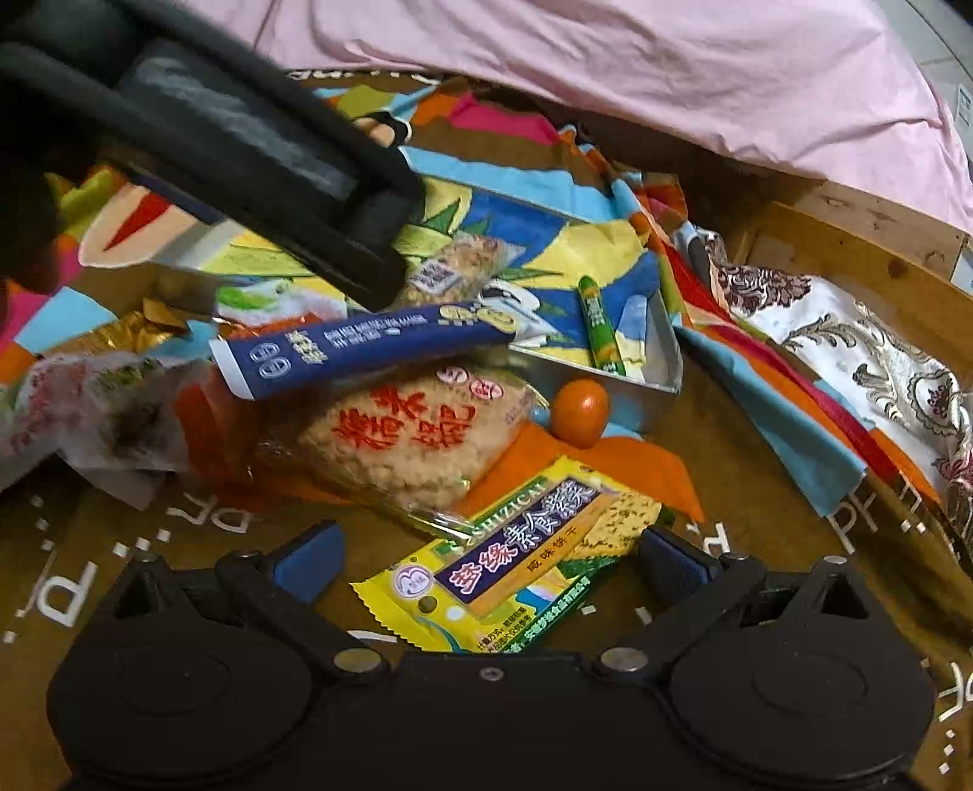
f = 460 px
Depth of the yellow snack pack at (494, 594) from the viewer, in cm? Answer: 13.2 centimetres
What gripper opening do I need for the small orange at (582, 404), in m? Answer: 0.030 metres
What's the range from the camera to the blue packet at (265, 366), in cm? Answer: 15.6 centimetres
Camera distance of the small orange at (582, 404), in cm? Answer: 22.2 centimetres
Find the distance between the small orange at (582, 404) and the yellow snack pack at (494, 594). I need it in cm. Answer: 11.7 centimetres
